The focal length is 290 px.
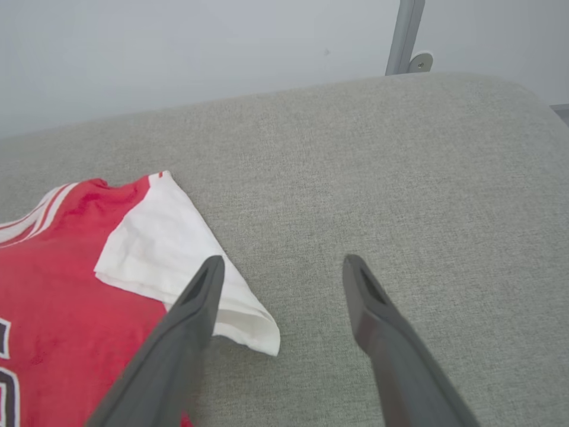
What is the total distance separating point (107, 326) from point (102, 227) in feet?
0.28

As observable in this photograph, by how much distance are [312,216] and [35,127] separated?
542mm

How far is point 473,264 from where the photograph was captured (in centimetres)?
21.3

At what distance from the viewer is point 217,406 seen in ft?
0.57

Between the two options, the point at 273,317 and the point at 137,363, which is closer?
the point at 137,363

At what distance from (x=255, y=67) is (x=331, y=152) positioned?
272 mm

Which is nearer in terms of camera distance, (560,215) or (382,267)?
(382,267)

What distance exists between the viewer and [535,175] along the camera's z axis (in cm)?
26.0

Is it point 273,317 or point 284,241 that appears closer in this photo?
point 273,317

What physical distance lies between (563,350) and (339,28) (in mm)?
454

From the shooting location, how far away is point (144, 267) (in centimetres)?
17.9

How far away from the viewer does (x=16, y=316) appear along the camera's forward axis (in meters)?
0.15

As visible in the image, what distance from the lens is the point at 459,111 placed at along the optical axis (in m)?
0.31

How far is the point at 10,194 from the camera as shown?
0.28 meters

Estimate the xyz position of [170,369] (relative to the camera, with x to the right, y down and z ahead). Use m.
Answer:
(-0.027, 0.037, 0.068)

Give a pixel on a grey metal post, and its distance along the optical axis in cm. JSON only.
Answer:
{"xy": [403, 36], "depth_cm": 50.8}

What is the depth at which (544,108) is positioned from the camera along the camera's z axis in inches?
12.65

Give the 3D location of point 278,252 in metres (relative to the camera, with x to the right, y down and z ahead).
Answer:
(-0.004, 0.030, 0.223)
